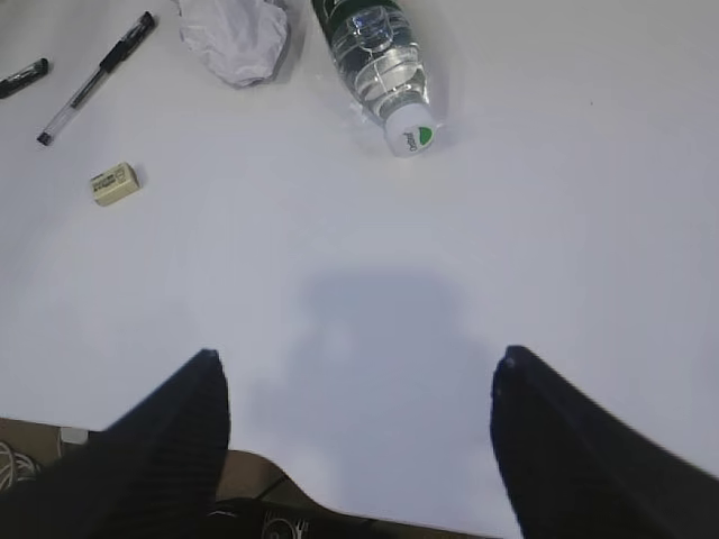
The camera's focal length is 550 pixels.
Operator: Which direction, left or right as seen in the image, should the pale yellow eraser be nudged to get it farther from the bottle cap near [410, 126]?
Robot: left
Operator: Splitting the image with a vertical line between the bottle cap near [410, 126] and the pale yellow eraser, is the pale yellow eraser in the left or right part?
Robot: left
